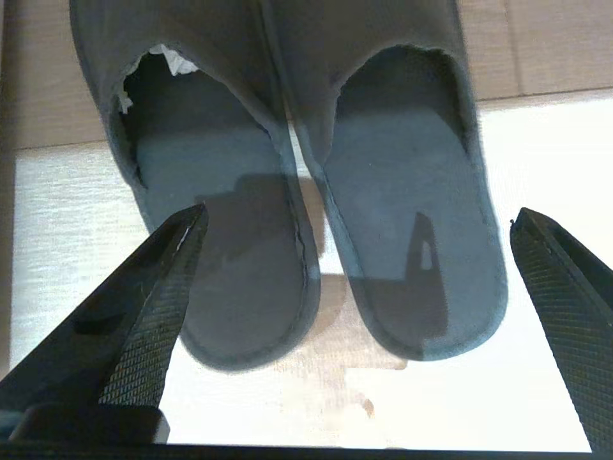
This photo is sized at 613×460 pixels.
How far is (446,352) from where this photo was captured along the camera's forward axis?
0.713 feet

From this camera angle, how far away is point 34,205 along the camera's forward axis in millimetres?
257

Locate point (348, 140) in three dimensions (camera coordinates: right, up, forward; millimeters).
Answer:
(26, 53, 244)

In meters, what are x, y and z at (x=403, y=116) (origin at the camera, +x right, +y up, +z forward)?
(0.057, 0.067, 0.242)

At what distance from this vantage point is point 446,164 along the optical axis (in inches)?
9.24

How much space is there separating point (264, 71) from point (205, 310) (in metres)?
0.15

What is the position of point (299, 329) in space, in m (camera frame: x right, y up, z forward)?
(-0.003, -0.056, 0.230)

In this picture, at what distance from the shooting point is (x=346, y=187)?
9.44 inches

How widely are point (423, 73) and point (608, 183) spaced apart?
0.397 ft

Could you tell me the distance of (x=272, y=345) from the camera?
230 mm

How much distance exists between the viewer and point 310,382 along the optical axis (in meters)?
0.23

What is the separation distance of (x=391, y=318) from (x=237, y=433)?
10.5 cm

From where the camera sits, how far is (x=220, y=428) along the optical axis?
0.743 feet

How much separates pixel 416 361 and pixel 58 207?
0.23 metres

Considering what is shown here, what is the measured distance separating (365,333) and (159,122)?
17.6 centimetres

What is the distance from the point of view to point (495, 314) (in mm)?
218

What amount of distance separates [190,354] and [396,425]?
11.9 cm

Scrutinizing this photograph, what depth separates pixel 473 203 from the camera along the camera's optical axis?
0.23 m
